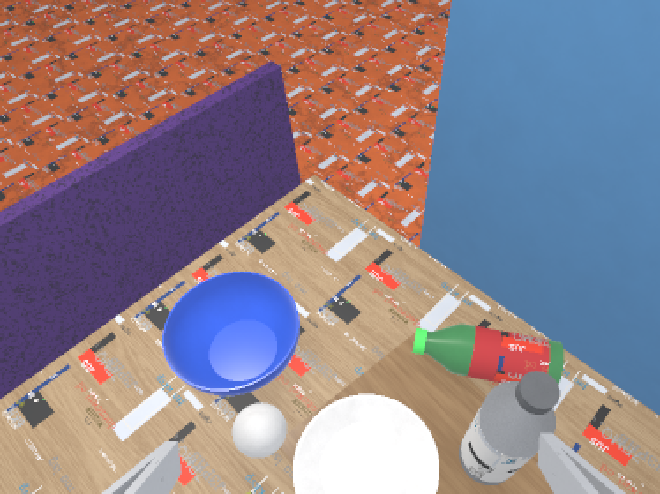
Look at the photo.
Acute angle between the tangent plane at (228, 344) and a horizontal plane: 0 deg
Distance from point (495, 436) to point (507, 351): 14.8 cm
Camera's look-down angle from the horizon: 52 deg
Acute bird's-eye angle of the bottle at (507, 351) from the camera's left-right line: 15 deg
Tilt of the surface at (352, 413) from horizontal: 29 deg
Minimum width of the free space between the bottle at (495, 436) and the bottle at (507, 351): 4.6 cm
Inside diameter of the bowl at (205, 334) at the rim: 14.8 cm
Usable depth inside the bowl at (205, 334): 5.8 cm
